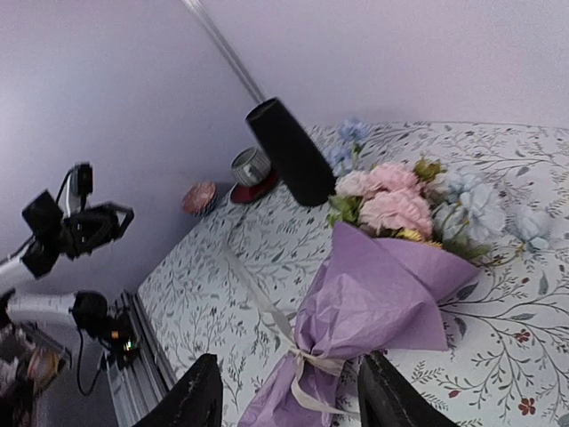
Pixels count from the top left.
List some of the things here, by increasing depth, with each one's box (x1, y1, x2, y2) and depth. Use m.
blue flower: [509, 207, 550, 253], 0.278 m
blue flower: [460, 183, 506, 243], 0.282 m
purple wrapped flower bouquet: [226, 159, 508, 427], 0.298 m
blue flower: [445, 168, 484, 203], 0.311 m
blue flower: [433, 203, 468, 241], 0.324 m
blue flower: [325, 145, 353, 176], 0.521 m
blue flower: [339, 118, 369, 142], 0.523 m
black cylinder: [246, 98, 335, 206], 0.558 m
silver metal cup: [231, 148, 271, 187], 0.732 m
dark red coaster: [230, 169, 279, 204], 0.791 m
pink round object: [182, 181, 217, 214], 0.854 m

